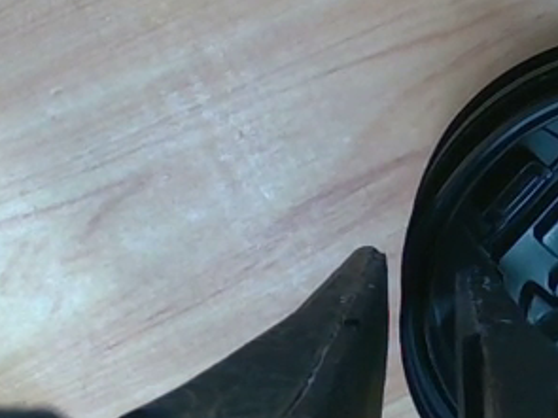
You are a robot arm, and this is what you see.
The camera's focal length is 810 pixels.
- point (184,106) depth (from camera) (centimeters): 20
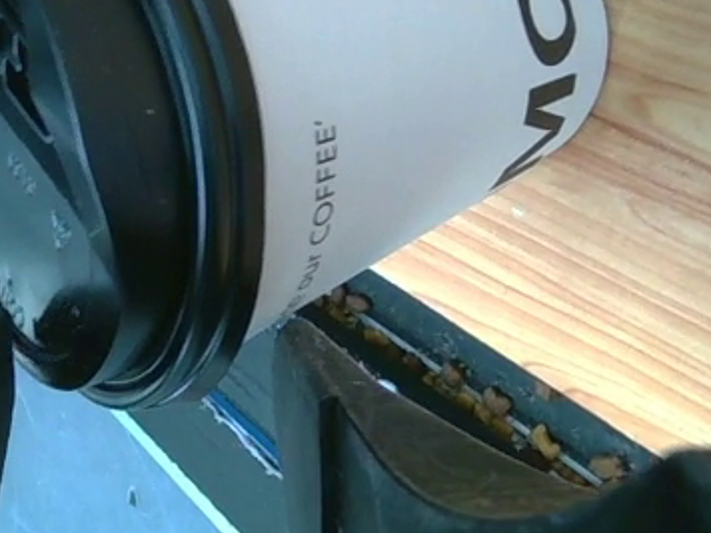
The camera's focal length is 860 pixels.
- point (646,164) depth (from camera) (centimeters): 19
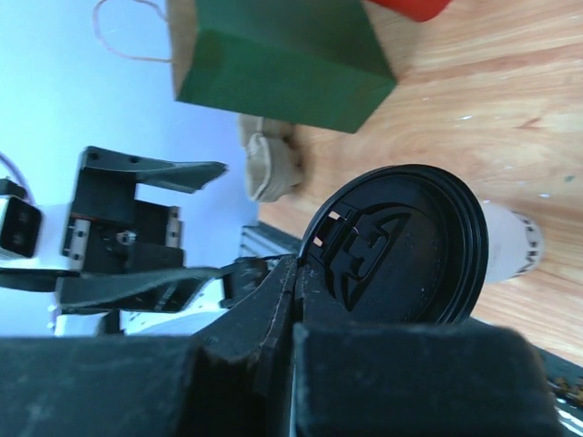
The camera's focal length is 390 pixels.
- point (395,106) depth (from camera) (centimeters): 52
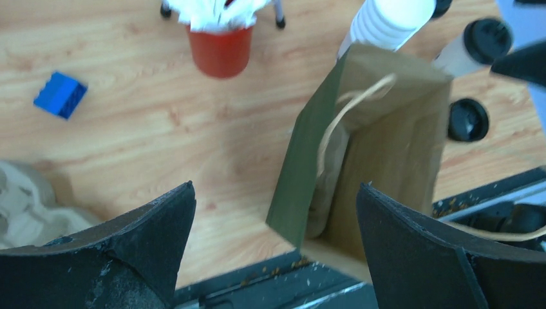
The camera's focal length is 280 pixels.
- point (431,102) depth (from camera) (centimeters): 31
